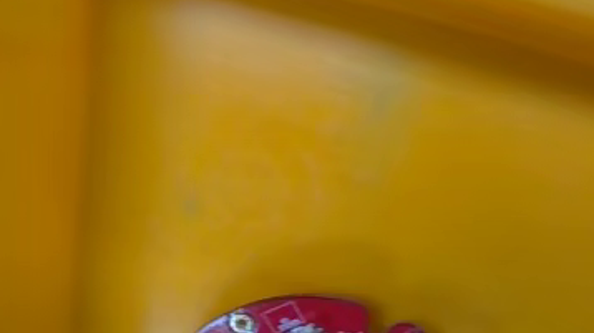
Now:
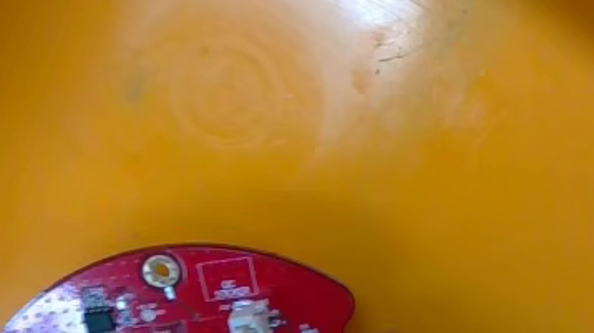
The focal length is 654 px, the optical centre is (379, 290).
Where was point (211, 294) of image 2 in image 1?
[276, 328]
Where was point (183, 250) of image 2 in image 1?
[250, 307]
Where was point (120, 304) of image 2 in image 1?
out of view
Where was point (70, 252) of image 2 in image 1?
[185, 317]
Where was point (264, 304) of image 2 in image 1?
[310, 326]
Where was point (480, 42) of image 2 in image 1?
[403, 103]
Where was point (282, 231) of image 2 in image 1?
[311, 268]
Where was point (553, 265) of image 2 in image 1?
[505, 240]
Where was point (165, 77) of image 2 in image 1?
[205, 192]
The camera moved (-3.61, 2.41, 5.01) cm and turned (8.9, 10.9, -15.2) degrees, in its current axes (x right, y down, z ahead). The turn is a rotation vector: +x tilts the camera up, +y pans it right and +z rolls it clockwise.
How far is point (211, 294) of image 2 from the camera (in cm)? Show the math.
In image 1: (276, 328)
Lens distortion: small
Corrected for the turn = (276, 328) rotated by (-8.9, -10.9, 15.2) degrees = (120, 388)
Parallax in y = 388 - 294 = 94 px
Pixels from centre = 388 - 290 = 98 px
Depth = (focal length · move down - pixels from centre · move ahead) / parallax = (654 · 2.41 - 98 · 5.01) / 94 = (1576.14 - 490.98) / 94 = 1085.16 / 94 = 11.5 cm
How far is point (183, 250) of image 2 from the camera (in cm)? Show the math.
In image 1: (250, 307)
Lens distortion: small
Corrected for the turn = (250, 307) rotated by (-8.9, -10.9, 15.2) degrees = (99, 359)
Parallax in y = 359 - 250 = 109 px
Pixels from centre = 359 - 290 = 69 px
Depth = (focal length · move down - pixels from centre · move ahead) / parallax = (654 · 2.41 - 69 · 5.01) / 109 = (1576.14 - 345.69) / 109 = 1230.45 / 109 = 11.3 cm
